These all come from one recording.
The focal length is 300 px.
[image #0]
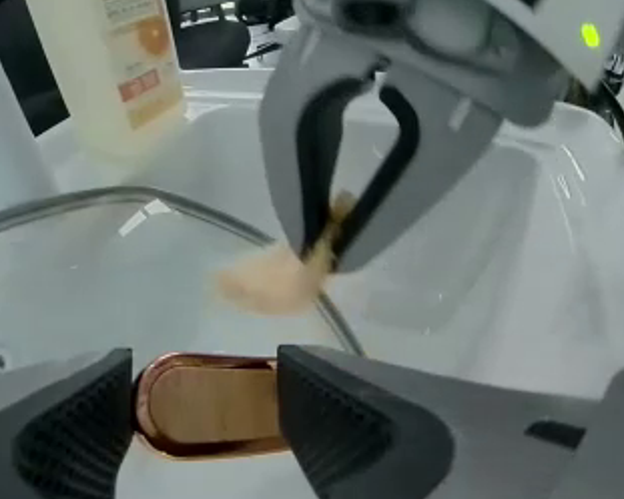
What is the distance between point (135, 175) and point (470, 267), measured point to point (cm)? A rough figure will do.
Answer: Approximately 29 centimeters
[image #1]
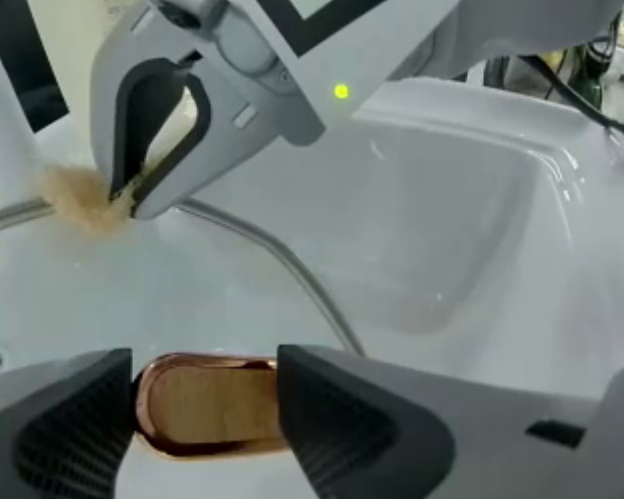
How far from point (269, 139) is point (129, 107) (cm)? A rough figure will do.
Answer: Approximately 7 centimeters
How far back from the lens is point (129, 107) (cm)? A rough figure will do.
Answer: Approximately 12 centimeters
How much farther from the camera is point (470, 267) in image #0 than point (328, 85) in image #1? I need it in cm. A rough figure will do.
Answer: 18 centimeters
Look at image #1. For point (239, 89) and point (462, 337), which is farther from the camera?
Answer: Point (462, 337)
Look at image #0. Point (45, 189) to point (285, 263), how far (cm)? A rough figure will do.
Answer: Approximately 16 centimeters
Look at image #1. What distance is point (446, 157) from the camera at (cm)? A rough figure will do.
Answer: Approximately 24 centimeters
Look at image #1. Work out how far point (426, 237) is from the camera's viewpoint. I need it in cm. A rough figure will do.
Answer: Approximately 28 centimeters
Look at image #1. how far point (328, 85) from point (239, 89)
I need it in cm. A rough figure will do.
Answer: Approximately 5 centimeters
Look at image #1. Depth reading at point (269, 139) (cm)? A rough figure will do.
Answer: Approximately 13 centimeters
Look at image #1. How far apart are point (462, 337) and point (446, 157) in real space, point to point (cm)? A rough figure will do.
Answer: Approximately 15 centimeters
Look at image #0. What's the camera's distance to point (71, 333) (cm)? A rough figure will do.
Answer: Approximately 17 centimeters
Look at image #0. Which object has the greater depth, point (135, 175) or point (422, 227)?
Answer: Point (422, 227)
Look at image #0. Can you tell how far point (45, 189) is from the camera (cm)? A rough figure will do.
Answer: Approximately 14 centimeters
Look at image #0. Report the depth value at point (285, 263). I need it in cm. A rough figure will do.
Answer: Approximately 15 centimeters
